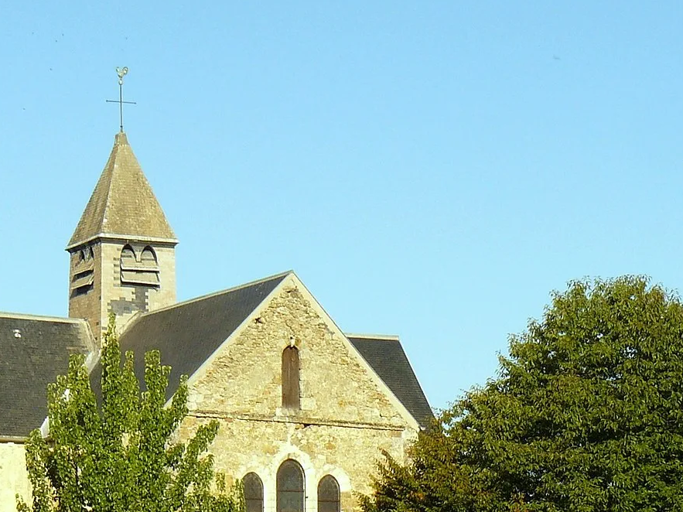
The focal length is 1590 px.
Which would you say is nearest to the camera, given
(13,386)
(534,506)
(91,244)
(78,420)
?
(78,420)

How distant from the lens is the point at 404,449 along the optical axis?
38.1m

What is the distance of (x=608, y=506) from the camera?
32127mm

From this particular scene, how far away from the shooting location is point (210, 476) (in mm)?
26511

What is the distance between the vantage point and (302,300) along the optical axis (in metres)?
39.8

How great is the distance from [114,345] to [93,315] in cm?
2449

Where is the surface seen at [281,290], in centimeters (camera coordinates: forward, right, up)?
(3950, -150, -86)

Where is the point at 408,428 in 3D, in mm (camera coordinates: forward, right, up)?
(40829, 1712, -4405)

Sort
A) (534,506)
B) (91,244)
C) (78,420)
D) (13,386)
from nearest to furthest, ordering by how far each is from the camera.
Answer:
(78,420) < (534,506) < (13,386) < (91,244)

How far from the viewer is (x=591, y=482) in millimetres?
32433

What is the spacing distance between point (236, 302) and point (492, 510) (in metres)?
10.7

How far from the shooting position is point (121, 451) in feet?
82.4

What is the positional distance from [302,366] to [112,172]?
53.4ft

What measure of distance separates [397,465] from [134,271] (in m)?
18.8

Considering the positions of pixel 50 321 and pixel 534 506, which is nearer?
pixel 534 506

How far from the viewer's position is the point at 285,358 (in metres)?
39.6

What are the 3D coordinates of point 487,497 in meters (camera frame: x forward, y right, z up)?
(32.53, 2.96, -4.92)

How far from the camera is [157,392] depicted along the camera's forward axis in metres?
26.0

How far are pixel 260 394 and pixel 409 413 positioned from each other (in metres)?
5.19

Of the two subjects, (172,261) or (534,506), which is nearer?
(534,506)

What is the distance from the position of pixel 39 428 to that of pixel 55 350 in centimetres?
478

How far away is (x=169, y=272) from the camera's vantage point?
52.1 meters

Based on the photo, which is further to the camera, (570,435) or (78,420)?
(570,435)
